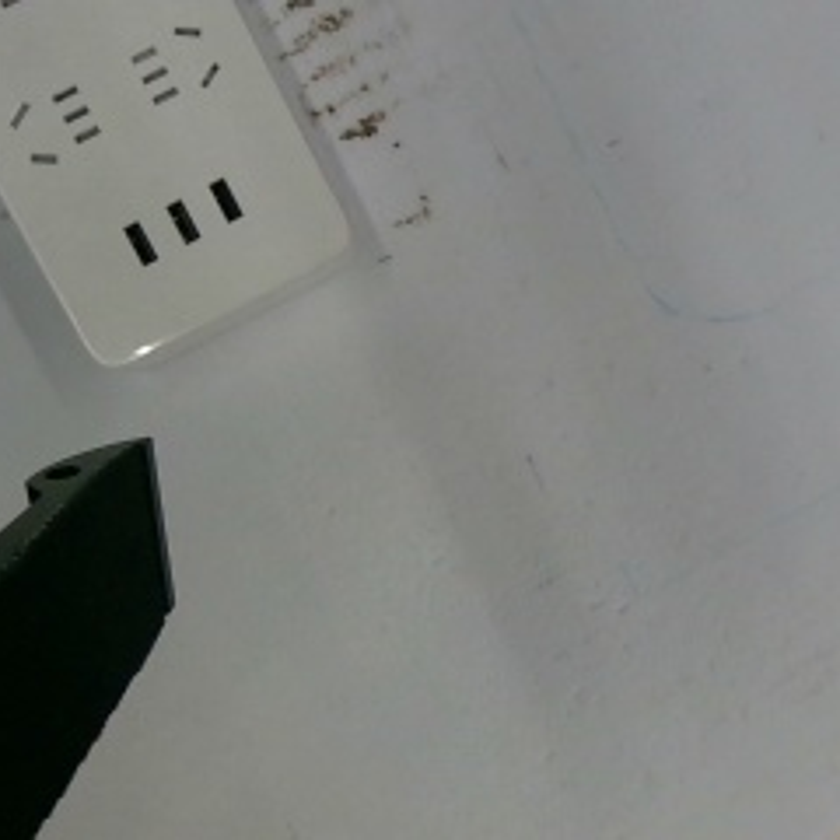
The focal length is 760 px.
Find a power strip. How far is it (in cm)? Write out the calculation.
Pixel: (124, 113)
Edges: (3, 194), (256, 52)
Size in the image = √((256 - 3)² + (194 - 52)²) = 290 px
True size ≈ 8.4 cm
Depth = focal length · true size / size in the image = 760 · 8.4 / 290 = 22.0 cm
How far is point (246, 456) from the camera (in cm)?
25.7
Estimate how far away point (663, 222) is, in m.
0.262
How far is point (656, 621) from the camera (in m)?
0.272
